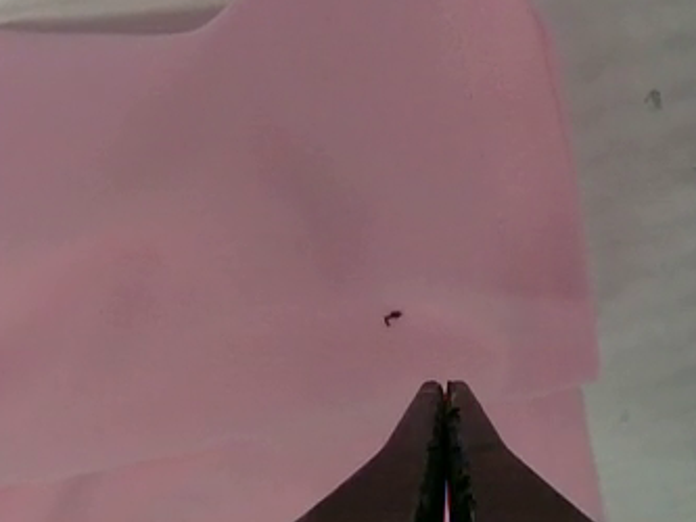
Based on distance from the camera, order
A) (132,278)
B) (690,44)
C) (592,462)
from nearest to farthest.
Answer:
(690,44), (132,278), (592,462)

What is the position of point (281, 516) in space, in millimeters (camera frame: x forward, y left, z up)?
(221, 18, -68)

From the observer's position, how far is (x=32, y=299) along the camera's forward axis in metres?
0.194

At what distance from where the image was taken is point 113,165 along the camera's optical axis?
0.599ft

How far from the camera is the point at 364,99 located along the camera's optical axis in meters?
0.175

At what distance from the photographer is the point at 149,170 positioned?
18.3 cm

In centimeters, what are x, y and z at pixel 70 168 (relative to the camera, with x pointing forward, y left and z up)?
(18.3, 5.8, 2.0)

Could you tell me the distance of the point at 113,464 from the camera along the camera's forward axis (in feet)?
0.685

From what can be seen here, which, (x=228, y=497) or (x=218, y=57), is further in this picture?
(x=228, y=497)

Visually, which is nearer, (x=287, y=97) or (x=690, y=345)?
(x=287, y=97)

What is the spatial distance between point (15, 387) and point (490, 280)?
11.4 cm

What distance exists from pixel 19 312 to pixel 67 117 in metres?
0.047

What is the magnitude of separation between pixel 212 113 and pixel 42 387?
0.078m

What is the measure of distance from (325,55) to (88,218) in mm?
63

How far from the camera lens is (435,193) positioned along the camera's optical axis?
18.2cm

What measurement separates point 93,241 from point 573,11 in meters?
0.115

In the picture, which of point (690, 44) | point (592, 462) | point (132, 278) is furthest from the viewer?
point (592, 462)

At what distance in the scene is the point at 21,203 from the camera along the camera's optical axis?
0.610ft

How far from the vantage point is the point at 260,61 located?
173 mm

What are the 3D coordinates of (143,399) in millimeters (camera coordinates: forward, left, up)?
(201, 48, -33)

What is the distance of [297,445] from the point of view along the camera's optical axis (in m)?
0.211

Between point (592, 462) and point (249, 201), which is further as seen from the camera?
point (592, 462)
